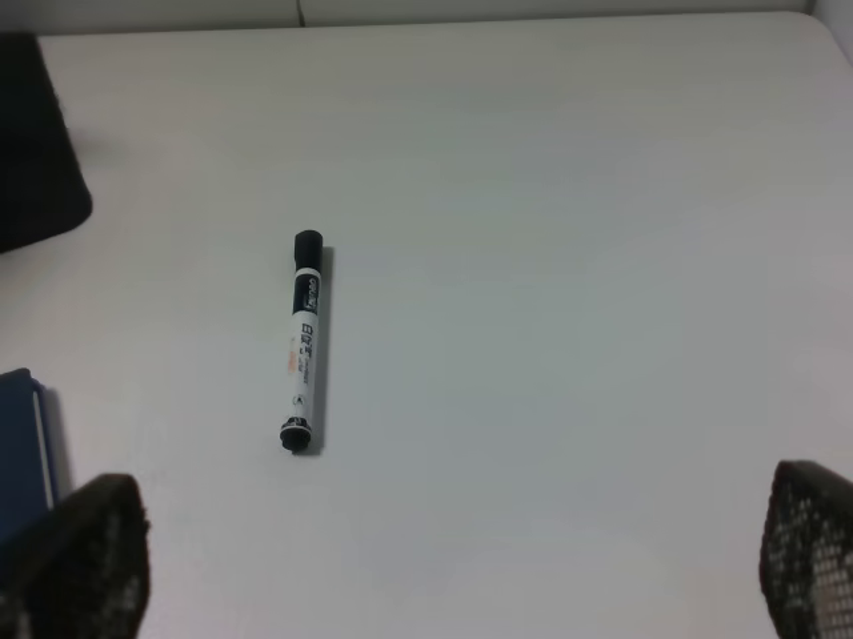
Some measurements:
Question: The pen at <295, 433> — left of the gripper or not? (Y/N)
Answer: Y

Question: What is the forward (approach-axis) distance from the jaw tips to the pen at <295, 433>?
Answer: 24.7 centimeters

